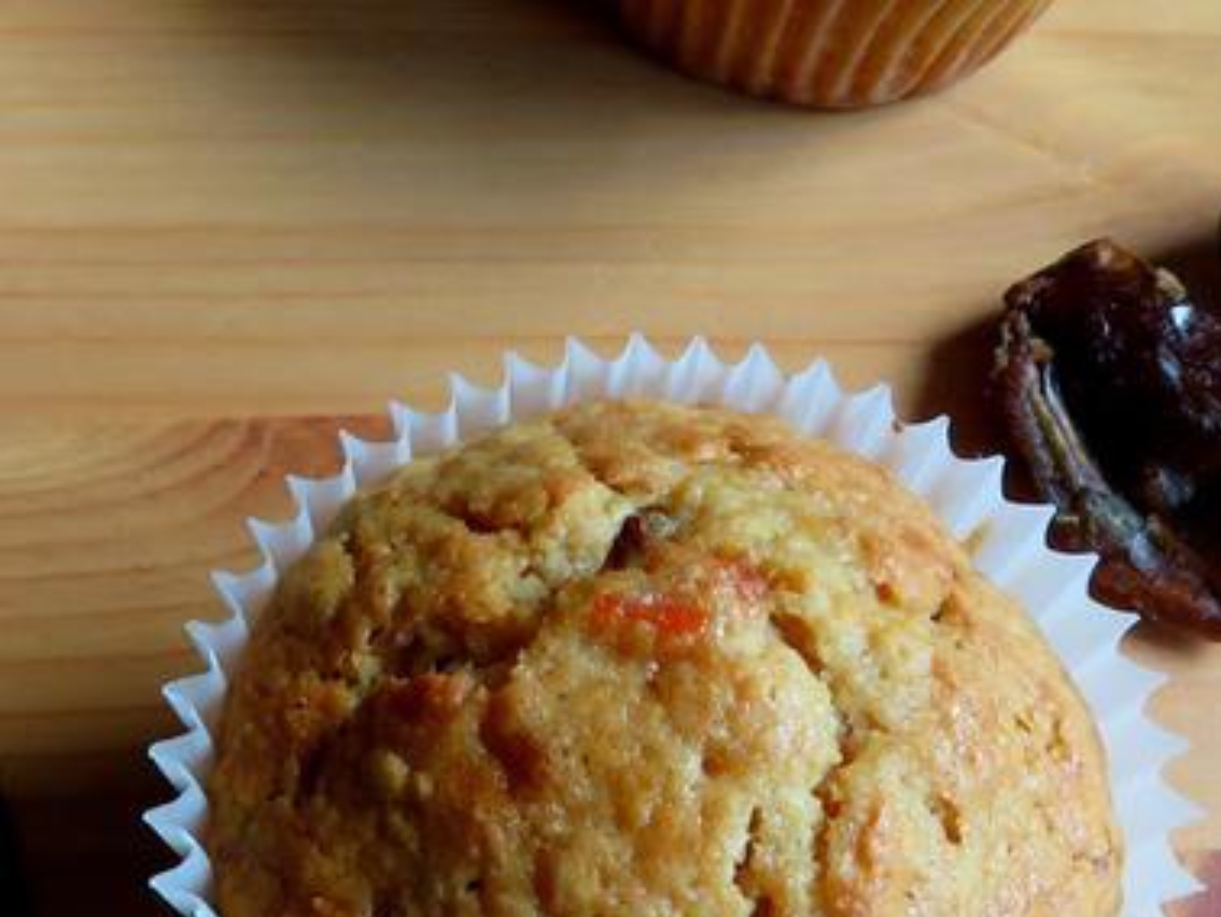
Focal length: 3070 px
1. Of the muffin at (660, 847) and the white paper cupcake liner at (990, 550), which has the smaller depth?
muffin
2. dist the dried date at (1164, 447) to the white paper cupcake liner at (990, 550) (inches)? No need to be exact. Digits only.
1
